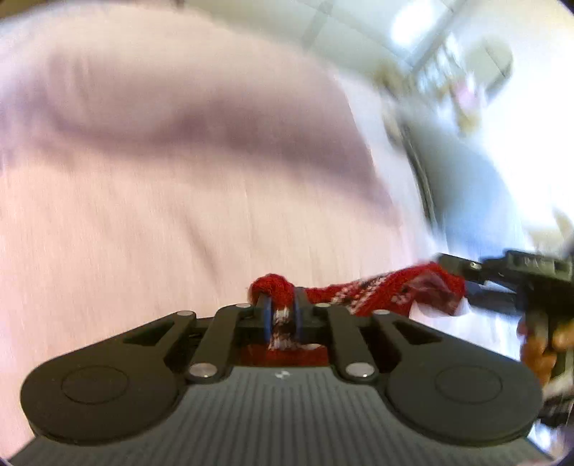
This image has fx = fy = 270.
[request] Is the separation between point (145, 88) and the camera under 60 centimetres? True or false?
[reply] True.
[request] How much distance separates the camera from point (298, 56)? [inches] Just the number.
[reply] 15
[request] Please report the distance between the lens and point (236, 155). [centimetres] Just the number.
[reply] 31
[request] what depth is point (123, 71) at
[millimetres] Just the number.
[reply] 223
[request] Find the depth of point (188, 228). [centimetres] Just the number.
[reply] 25
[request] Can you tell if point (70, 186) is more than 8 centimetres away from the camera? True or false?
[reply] True.
